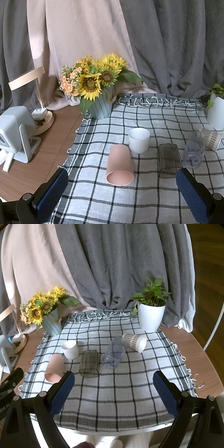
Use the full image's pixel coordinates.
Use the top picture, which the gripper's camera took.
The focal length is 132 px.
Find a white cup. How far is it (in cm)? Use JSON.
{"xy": [139, 140], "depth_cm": 38.0}
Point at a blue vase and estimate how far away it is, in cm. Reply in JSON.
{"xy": [101, 107], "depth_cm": 53.5}
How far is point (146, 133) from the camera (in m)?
0.406
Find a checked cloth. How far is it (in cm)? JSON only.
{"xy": [145, 200], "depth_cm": 30.4}
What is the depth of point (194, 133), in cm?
42.7
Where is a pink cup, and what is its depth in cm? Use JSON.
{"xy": [119, 165], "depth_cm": 31.7}
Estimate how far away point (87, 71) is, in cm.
39.3
